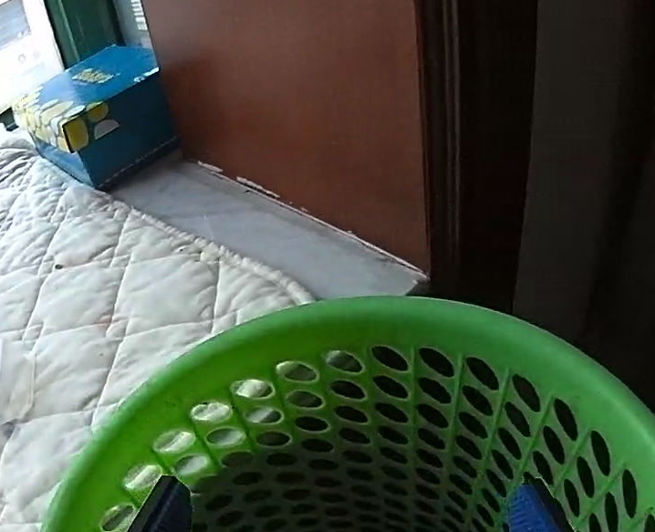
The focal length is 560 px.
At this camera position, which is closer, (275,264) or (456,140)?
(456,140)

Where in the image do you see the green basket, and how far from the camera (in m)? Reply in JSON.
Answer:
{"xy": [200, 411], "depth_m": 0.261}

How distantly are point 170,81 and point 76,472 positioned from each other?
0.36 metres

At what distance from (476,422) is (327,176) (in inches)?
7.60

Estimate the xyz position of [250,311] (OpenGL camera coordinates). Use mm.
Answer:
(-48, -28, -347)

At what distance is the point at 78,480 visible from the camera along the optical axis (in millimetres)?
209

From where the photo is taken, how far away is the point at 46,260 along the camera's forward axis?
44.5 centimetres

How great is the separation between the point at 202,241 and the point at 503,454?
0.867ft

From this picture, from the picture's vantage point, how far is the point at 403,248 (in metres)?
0.36

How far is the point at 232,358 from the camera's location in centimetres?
25.7

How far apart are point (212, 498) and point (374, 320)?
0.427 feet

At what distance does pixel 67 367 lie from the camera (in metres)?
0.34

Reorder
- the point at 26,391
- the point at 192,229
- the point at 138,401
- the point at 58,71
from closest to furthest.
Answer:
the point at 138,401
the point at 26,391
the point at 192,229
the point at 58,71

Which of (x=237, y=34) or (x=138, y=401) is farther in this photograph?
(x=237, y=34)

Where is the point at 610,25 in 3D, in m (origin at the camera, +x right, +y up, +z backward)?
(0.247, 0.224, -0.425)

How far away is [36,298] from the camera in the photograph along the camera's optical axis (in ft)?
1.33

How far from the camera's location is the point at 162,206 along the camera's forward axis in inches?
18.94

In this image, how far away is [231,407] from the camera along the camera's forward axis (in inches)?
10.47
